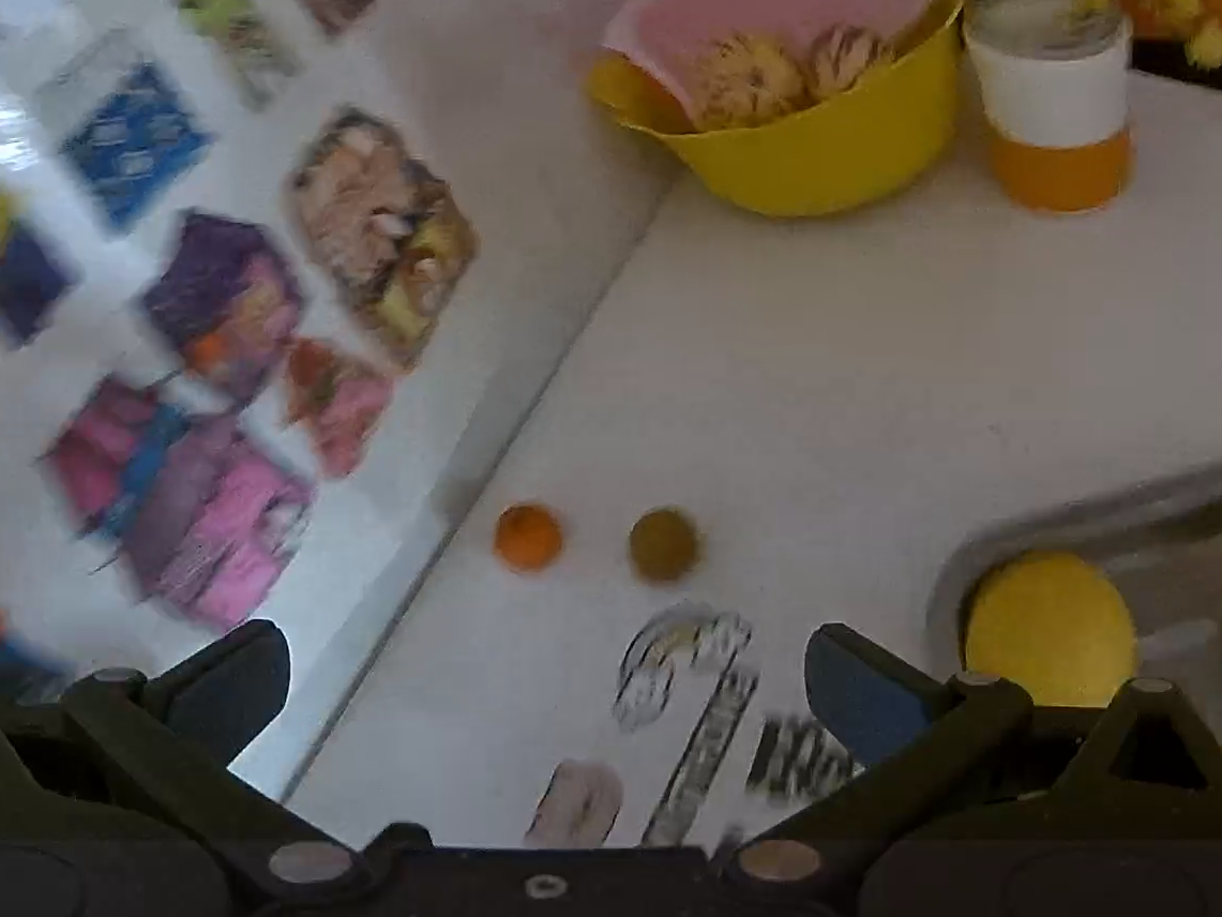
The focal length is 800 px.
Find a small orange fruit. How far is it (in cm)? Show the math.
Pixel: (527, 536)
Edge pixels: (529, 502), (529, 573)
Size in the image = 573 - 502 = 71 px
Real size: about 3.1 cm
Depth = focal length * real size / size in the image = 800 * 3.1 / 71 = 34.9 cm
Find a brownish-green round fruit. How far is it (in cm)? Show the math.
Pixel: (665, 545)
Edge pixels: (665, 508), (665, 584)
Size in the image = 584 - 508 = 76 px
Real size: about 3.0 cm
Depth = focal length * real size / size in the image = 800 * 3.0 / 76 = 31.6 cm
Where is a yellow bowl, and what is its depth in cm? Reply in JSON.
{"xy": [827, 148], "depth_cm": 33.2}
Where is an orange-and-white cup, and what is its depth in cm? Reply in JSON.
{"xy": [1057, 99], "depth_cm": 27.6}
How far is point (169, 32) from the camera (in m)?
0.239
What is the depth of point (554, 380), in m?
0.425
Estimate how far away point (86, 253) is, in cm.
22.5
